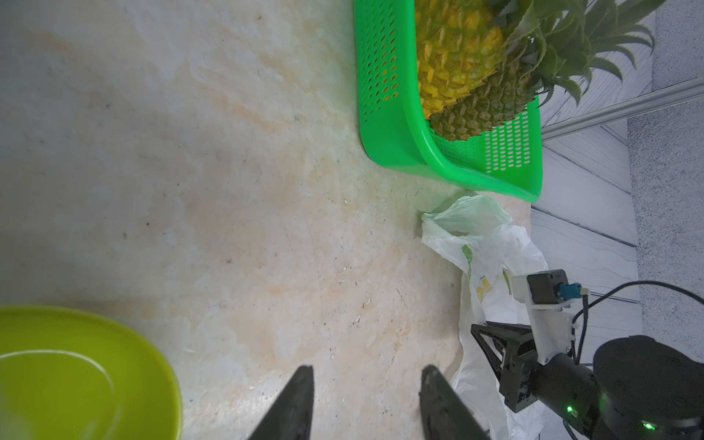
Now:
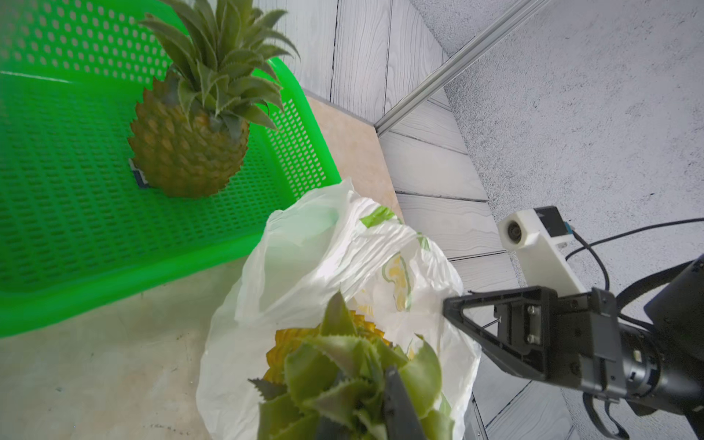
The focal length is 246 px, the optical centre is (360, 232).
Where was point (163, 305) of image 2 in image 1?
[410, 210]
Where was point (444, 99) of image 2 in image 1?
[623, 131]
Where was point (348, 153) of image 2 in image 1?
hidden
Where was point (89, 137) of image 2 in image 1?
hidden
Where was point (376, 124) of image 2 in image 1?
hidden
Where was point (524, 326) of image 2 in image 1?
moved
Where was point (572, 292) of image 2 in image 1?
moved
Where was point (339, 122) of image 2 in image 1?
hidden
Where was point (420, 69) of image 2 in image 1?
[612, 94]
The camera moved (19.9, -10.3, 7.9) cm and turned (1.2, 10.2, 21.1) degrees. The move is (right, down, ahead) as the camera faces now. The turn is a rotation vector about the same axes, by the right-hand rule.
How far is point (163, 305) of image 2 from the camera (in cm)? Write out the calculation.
Same point in image 1: (410, 210)
Lens distortion: small
Without the rotation = (410, 210) rotated by (-1.2, -10.2, -21.1) degrees = (356, 207)
Parallax in x = 356 - 163 = 193 px
Pixels from centre = 356 - 360 = -4 px
Depth = (focal length * move right - pixels from centre * move ahead) / parallax = (246 * 19.9 - (-4) * 7.9) / 193 = (4895.4 - (-31.6)) / 193 = 4927 / 193 = 25.5 cm
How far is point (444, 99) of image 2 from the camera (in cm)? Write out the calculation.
Same point in image 1: (623, 131)
Lens distortion: small, but non-square pixels can throw off triangulation
Estimated depth ≈ 66.6 cm
